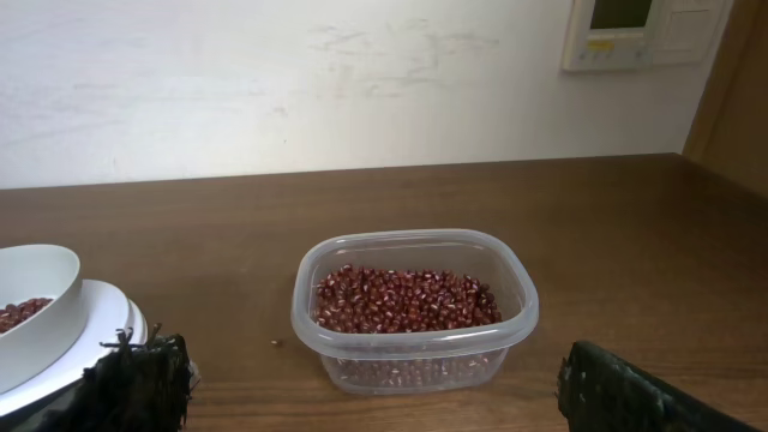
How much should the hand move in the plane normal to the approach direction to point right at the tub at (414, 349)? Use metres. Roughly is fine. 0.02 meters to the right / 0.09 meters down
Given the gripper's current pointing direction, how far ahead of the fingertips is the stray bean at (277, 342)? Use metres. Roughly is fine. 0.18 meters
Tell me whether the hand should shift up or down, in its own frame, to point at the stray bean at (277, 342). down
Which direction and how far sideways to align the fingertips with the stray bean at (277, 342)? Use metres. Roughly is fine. 0.09 meters to the left
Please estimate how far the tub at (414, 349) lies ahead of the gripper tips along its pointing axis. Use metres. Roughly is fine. 0.10 meters
